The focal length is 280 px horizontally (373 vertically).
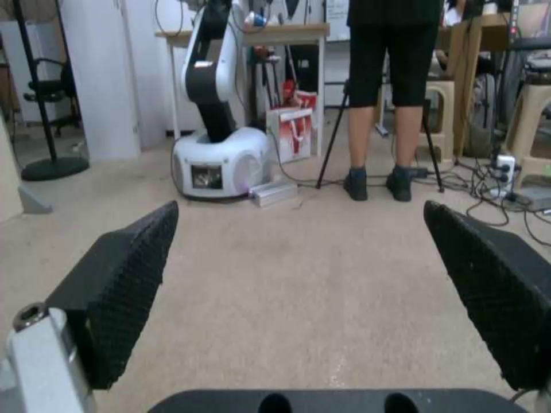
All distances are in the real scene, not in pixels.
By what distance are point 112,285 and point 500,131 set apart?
2491mm

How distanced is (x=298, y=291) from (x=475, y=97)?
1852mm

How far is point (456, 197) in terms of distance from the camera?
1.421 metres

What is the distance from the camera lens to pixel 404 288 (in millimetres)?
866

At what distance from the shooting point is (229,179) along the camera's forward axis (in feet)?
4.600

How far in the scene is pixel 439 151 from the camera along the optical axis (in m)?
1.925

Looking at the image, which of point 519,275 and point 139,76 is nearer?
point 519,275

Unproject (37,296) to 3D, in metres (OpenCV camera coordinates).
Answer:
(-0.768, 0.220, 0.890)

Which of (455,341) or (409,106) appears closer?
(455,341)

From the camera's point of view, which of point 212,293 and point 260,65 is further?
point 260,65

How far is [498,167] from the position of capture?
1.463m

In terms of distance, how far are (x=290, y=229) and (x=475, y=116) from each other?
1.661 m

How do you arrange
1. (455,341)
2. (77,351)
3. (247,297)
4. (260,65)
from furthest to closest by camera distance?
(260,65) > (247,297) > (455,341) > (77,351)

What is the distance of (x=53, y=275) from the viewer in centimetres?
97.5

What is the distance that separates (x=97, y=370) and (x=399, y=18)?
1300 mm

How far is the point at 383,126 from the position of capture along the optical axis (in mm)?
2702

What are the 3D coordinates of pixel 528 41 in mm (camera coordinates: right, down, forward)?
(1177, -577, 1312)

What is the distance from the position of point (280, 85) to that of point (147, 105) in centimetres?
137.6

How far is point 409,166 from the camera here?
1.349 metres

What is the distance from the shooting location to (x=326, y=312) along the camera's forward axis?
79.9 centimetres

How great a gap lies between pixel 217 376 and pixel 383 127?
2.432m

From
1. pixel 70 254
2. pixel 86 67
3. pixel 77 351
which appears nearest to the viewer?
pixel 77 351

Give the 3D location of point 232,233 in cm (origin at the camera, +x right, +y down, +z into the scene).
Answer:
(-18.8, 8.9, 117.7)
